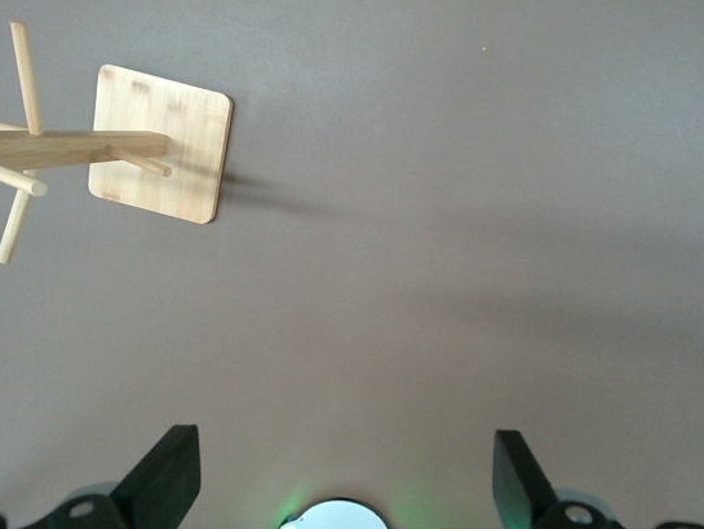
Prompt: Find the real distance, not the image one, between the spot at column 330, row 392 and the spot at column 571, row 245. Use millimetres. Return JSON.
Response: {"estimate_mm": 371}

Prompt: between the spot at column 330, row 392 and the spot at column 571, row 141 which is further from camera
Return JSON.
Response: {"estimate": "spot at column 330, row 392"}

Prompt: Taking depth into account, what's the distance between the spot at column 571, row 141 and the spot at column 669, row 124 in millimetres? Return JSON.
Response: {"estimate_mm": 112}

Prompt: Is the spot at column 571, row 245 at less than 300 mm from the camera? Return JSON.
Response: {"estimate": false}

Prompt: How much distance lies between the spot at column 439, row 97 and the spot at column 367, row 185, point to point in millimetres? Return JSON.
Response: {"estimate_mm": 133}

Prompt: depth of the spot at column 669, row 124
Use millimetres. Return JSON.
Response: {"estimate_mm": 557}

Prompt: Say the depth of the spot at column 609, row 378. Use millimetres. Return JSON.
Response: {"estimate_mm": 639}

